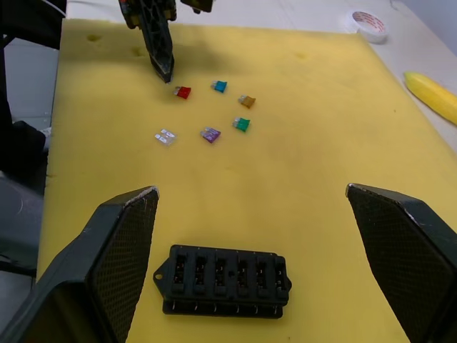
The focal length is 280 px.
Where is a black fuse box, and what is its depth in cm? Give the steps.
Location: (201, 281)
Edges: (153, 278), (290, 284)
Apparent size = √((290 - 153)² + (284 - 278)²) = 137 px
True size ≈ 10.3 cm
Distance from the camera = focal length × true size / apparent size = 280 × 10.3 / 137 = 21.1 cm
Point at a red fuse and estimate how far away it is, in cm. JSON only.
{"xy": [183, 92], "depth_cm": 32.9}
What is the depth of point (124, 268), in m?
0.070
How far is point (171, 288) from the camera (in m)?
0.192
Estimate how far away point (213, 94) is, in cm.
34.4
